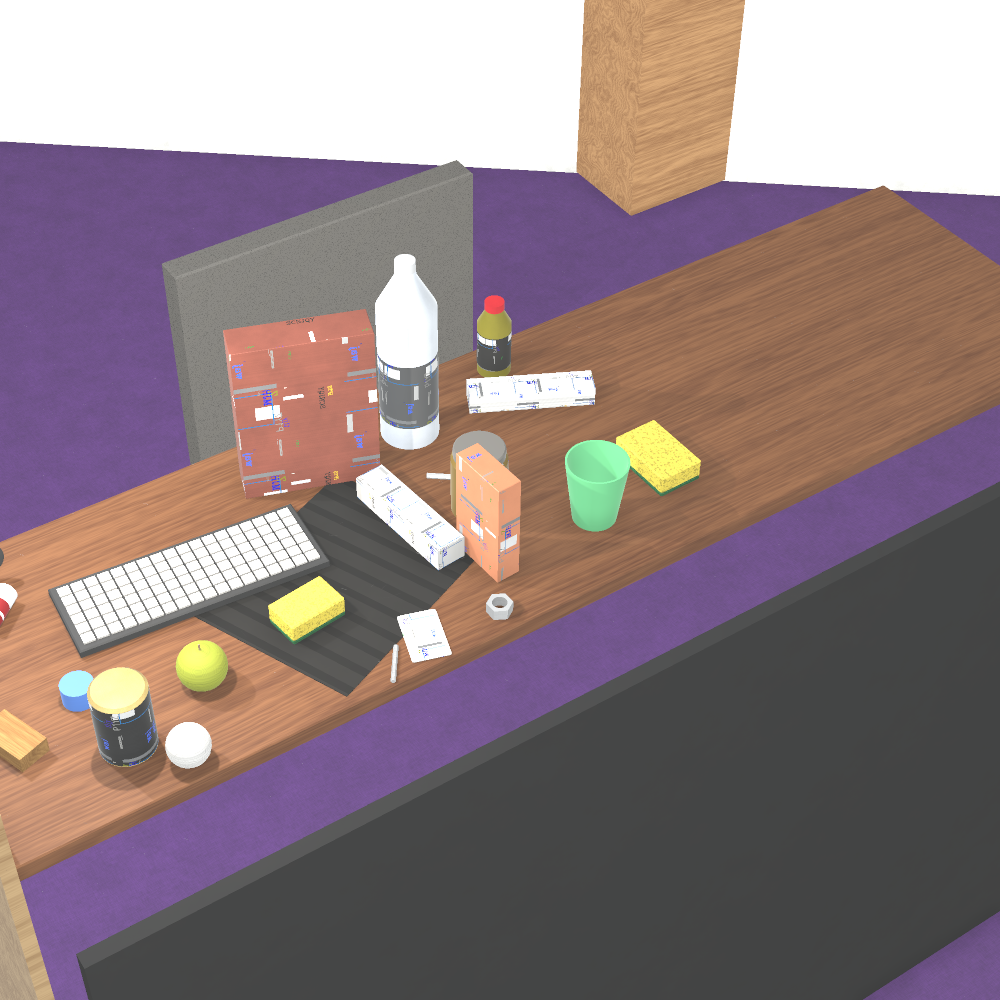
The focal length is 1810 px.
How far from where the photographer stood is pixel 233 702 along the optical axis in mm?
2318

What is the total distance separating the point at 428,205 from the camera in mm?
3811

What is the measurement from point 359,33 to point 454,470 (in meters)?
2.476

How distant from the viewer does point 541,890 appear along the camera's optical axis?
219.0cm

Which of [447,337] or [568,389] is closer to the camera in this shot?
[568,389]

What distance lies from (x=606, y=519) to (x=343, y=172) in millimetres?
2590

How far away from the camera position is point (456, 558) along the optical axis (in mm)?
2504

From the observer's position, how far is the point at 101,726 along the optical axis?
2190mm

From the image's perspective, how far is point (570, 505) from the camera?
255.5cm

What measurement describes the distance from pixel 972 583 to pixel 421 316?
0.829 meters

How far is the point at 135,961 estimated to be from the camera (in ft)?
5.896

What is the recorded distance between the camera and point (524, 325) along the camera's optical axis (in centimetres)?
441.3

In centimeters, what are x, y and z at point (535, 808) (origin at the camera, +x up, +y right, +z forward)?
(-35.3, 4.1, 206.5)

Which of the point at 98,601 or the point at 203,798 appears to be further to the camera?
the point at 203,798

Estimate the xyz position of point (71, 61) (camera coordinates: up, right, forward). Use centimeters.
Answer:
(116.4, -113.8, 479.5)

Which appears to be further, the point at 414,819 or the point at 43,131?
the point at 43,131

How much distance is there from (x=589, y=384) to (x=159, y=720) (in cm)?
85.2
